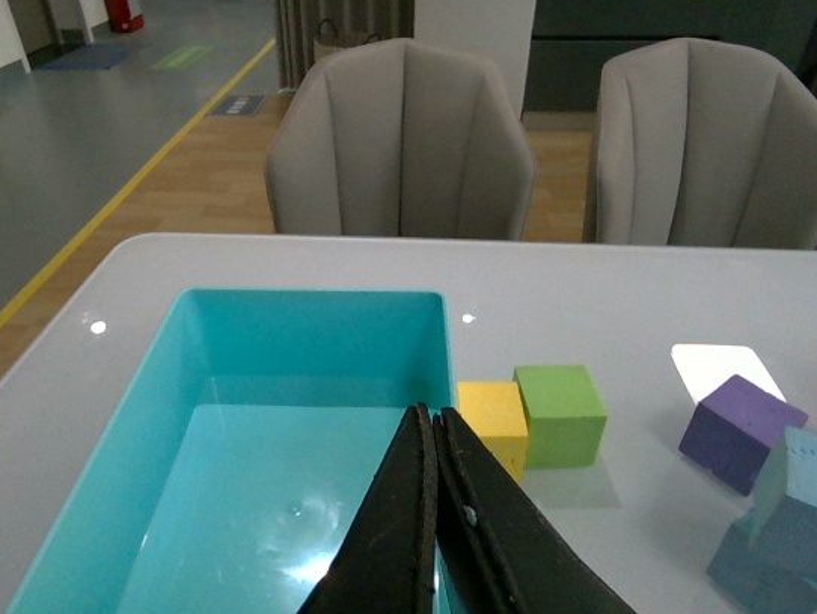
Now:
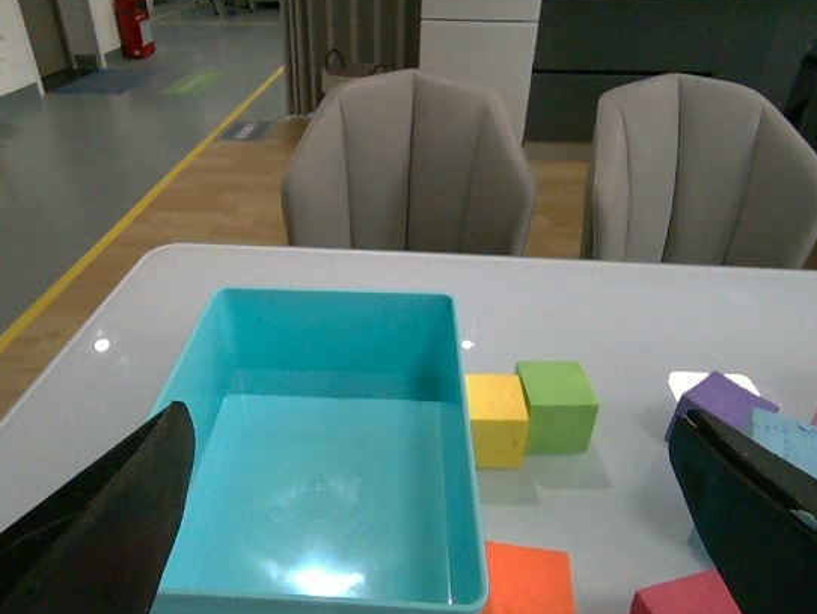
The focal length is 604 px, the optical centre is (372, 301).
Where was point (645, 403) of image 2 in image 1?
[657, 407]
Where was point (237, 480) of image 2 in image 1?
[206, 504]
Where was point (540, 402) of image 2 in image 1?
[541, 414]
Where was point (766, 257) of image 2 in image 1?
[783, 236]
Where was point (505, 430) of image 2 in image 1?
[503, 446]
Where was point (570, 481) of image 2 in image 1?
[575, 501]
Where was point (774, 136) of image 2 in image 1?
[790, 103]
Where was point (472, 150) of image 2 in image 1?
[467, 125]
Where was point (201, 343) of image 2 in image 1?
[163, 352]
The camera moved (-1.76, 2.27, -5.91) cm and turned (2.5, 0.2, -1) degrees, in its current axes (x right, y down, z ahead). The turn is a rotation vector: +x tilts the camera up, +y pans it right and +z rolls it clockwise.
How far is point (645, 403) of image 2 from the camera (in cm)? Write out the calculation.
In image 1: (657, 407)
Lens distortion: small
Without the rotation = (657, 407) rotated by (-2.5, -0.2, 1) degrees = (655, 439)
Disparity in y = 439 − 403 = 36 px
Pixels from centre = 439 − 301 = 138 px
Depth = (focal length × move down − pixels from centre × move ahead) ÷ disparity = (604 × 2.27 − 138 × (-5.91)) ÷ 36 = (1371.08 − (-815.58)) ÷ 36 = 2186.66 ÷ 36 = 60.7 cm
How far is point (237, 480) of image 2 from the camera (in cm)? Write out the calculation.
In image 1: (206, 504)
Lens distortion: small
Without the rotation = (206, 504) rotated by (-2.5, -0.2, 1) degrees = (197, 531)
Disparity in y = 531 − 480 = 51 px
Pixels from centre = 531 − 301 = 230 px
Depth = (focal length × move down − pixels from centre × move ahead) ÷ disparity = (604 × 2.27 − 230 × (-5.91)) ÷ 51 = (1371.08 − (-1359.3)) ÷ 51 = 2730.38 ÷ 51 = 53.5 cm
